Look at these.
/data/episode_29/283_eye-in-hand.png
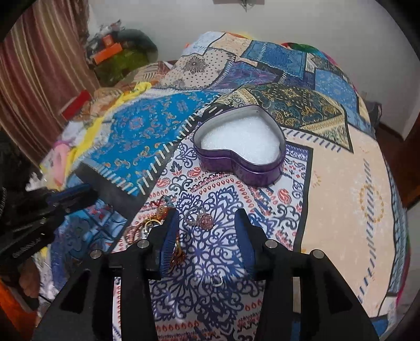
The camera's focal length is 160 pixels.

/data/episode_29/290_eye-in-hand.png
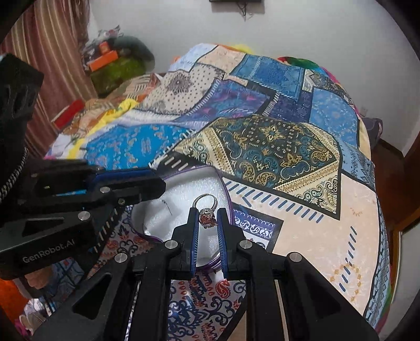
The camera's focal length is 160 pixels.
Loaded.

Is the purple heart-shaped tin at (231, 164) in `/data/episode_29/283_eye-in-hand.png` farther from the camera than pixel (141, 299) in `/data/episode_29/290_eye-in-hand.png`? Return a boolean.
True
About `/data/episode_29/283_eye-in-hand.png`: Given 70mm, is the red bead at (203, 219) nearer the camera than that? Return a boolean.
False
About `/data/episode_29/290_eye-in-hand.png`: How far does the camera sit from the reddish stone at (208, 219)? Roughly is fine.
124mm
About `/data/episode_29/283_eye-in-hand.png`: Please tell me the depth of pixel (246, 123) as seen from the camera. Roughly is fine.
187mm
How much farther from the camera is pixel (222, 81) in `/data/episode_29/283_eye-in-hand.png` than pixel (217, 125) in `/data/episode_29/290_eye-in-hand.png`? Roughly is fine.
221mm
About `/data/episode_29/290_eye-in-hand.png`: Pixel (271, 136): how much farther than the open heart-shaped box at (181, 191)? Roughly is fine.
53mm
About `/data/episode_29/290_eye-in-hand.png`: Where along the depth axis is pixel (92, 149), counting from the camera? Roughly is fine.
294mm
